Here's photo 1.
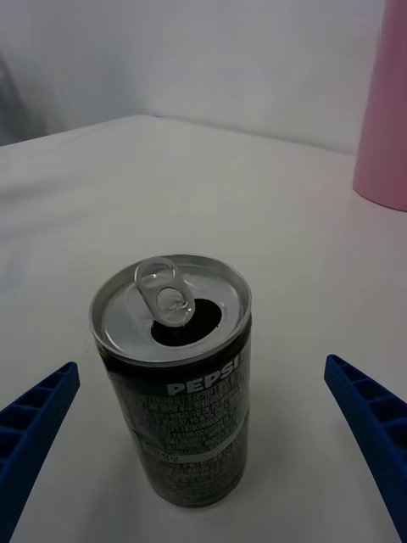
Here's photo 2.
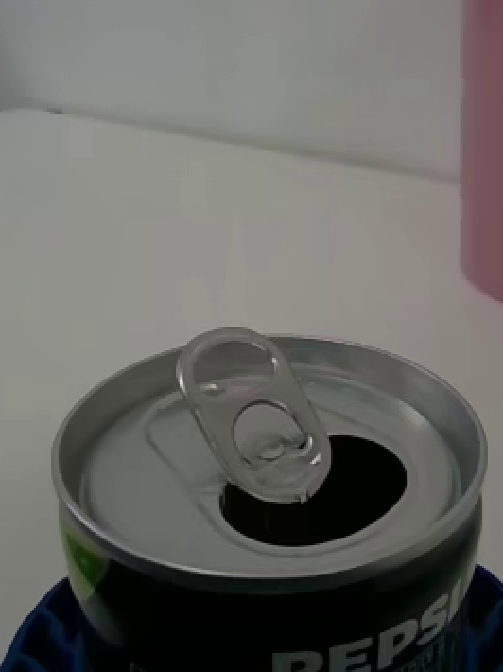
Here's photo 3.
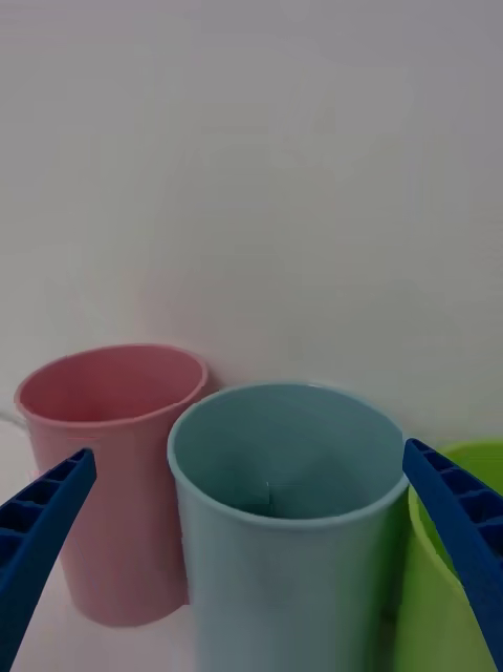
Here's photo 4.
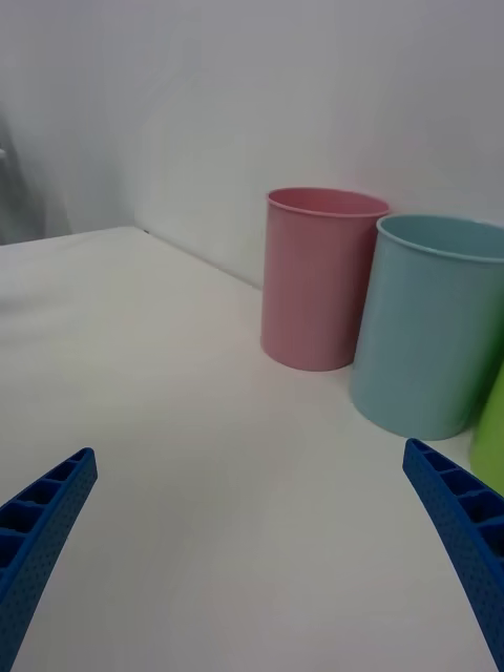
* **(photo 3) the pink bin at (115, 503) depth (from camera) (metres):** 0.328
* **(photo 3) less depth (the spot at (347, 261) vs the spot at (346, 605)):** spot at (346, 605)
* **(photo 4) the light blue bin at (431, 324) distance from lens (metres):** 0.407
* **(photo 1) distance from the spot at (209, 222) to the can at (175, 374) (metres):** 0.290
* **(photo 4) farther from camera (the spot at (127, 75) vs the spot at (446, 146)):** spot at (127, 75)
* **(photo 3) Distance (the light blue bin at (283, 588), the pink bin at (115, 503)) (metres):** 0.159
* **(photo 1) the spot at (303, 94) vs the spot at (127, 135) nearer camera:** spot at (303, 94)
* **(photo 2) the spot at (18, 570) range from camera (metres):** 0.293
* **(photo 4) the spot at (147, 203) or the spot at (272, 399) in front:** spot at (272, 399)
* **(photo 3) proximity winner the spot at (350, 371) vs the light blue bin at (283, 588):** light blue bin at (283, 588)
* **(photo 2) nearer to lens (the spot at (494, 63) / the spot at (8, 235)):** spot at (494, 63)
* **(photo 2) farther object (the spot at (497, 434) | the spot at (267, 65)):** spot at (267, 65)
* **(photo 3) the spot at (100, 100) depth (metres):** 0.395
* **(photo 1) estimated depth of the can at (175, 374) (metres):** 0.091
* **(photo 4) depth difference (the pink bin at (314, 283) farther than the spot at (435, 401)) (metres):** 0.071
